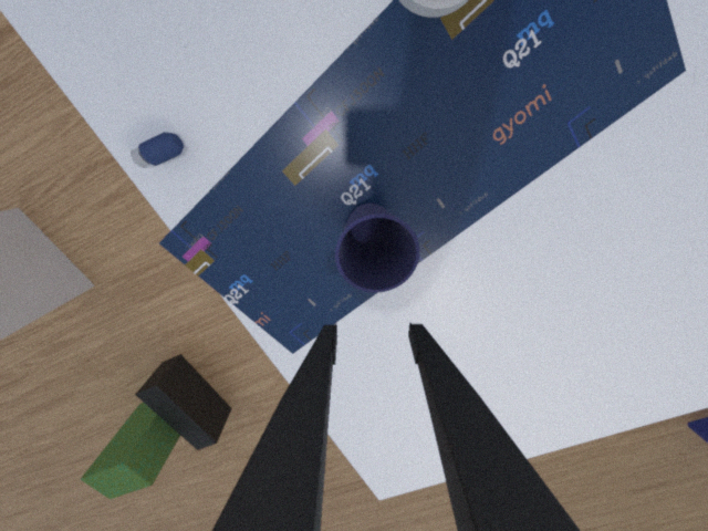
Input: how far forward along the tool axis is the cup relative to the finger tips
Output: approx. 0.148 metres
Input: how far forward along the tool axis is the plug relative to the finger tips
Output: approx. 0.151 metres
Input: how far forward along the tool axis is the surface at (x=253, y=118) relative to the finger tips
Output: approx. 0.176 metres
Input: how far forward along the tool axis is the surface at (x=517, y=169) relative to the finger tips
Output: approx. 0.178 metres
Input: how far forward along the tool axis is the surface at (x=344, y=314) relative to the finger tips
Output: approx. 0.162 metres
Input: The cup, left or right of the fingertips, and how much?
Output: 0.014 metres to the right
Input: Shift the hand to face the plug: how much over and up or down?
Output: 0.195 metres to the left, then 0.086 metres up
